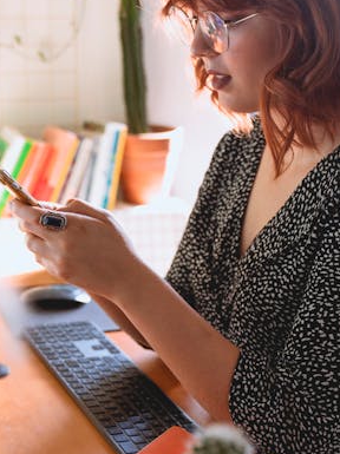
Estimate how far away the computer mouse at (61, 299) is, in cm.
159.9
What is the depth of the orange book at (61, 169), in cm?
268.6
